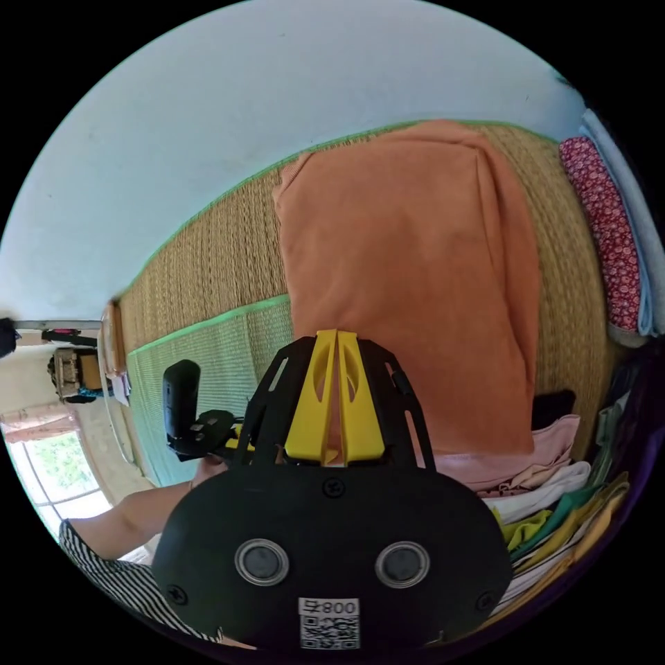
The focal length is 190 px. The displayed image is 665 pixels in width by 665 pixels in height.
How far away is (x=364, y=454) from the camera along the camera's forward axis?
0.195ft

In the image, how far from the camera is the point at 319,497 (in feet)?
0.137

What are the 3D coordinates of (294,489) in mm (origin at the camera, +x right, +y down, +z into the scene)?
(-11, 41, 43)

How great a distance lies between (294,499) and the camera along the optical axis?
41 mm

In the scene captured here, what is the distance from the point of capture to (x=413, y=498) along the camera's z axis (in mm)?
40

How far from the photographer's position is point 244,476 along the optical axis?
0.147 ft

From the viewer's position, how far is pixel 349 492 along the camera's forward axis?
43 millimetres

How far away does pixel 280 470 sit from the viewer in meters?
0.048

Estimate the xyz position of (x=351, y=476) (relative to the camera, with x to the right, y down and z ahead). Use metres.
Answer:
(0.004, 0.039, 0.047)

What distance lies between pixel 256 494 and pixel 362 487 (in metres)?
0.030

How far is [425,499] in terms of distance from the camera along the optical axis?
0.040 metres

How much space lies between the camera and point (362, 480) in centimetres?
4.6

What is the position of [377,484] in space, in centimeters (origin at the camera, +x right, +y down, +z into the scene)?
(1.2, 4.1, 4.5)
